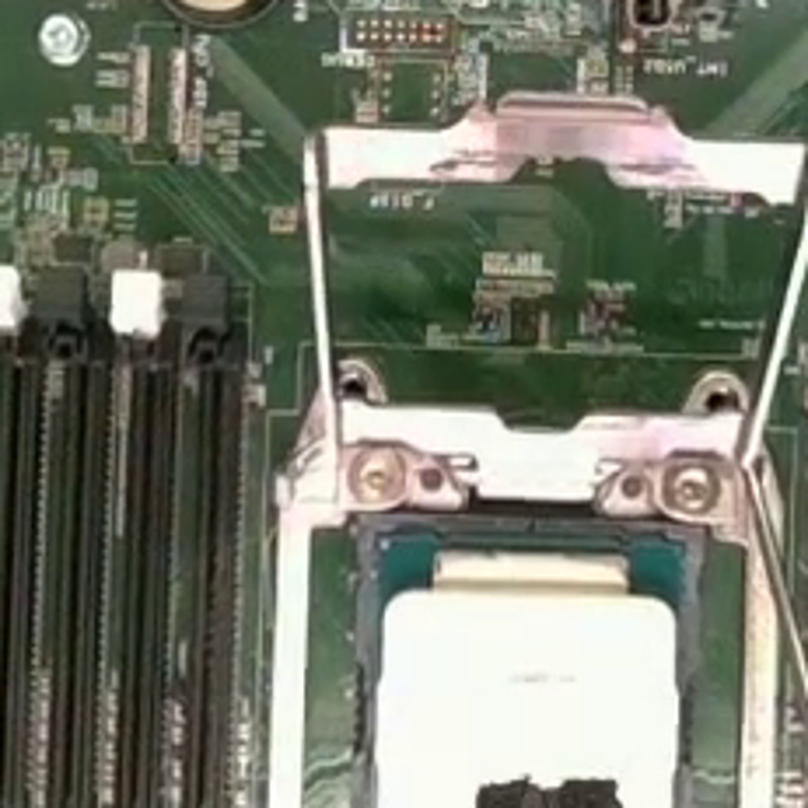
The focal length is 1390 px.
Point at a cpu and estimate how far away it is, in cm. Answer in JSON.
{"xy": [522, 690], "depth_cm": 20.0}
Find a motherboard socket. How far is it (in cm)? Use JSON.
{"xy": [337, 480], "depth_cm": 20.6}
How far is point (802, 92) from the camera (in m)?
0.213
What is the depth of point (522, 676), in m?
0.201
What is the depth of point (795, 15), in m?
0.213
